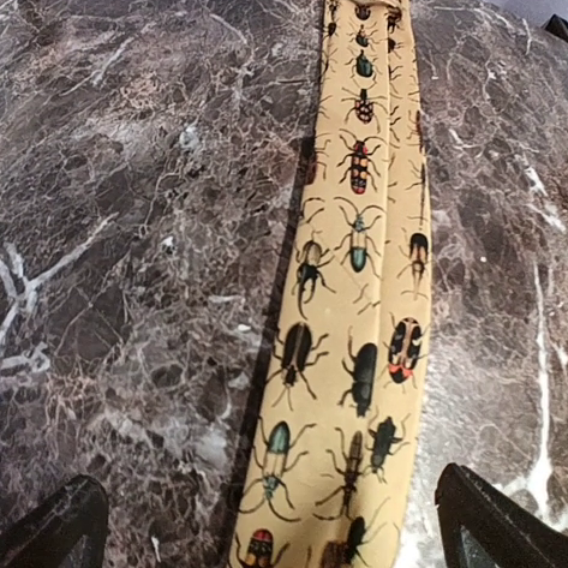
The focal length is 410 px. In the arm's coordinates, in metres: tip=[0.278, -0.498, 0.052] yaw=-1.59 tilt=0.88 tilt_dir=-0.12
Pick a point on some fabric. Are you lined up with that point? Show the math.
Fabric: pixel (323, 504)
Going straight down, the gripper lands at: (264, 494)
Error right in the image ≈ 0.018 m
Error up in the image ≈ -0.004 m
Image right, in the arm's axes = (cos(yaw), sin(yaw)) = (cos(-1.59), sin(-1.59)) = (-0.019, -1.000)
Image up, in the arm's axes = (-sin(yaw), cos(yaw)) = (1.000, -0.019)
Move = error right · image right + error up · image up = 0.018 · (-0.019, -1.000) + (-0.004) · (1.000, -0.019) = (-0.004, -0.018) m
Target = tip + move = (0.278, -0.498) + (-0.004, -0.018) = (0.274, -0.516) m
Length of the move = √((-0.004)² + (-0.018)²) = 0.018 m
Lined up (within 0.02 m)? 0.018 < 0.02, so yes
